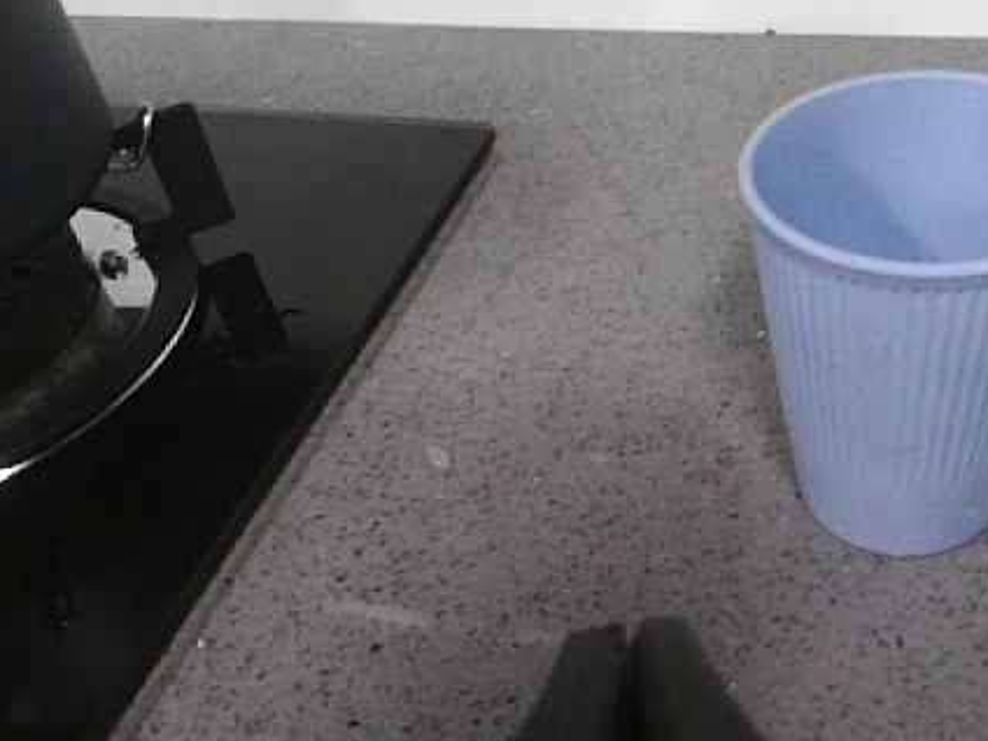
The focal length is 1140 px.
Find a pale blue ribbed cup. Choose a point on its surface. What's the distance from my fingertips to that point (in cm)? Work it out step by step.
Where the fingertips would meet: at (642, 709), depth ~ 11.7 cm
Pale blue ribbed cup: at (930, 203), depth ~ 29.0 cm
Ahead = object depth - fingertip depth = 29.0 - 11.7 = 17.3 cm
Right of the fingertips ~ 7.4 cm
Down from the fingertips ~ -8.2 cm
Straight-line distance = sqrt(ahead**2 + right**2 + down**2) = sqrt(17.3**2 + 7.4**2 + (-8.2)**2) = 20.5 cm
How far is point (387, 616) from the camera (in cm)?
31.1
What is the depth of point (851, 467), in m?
0.284
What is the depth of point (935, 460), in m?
0.272
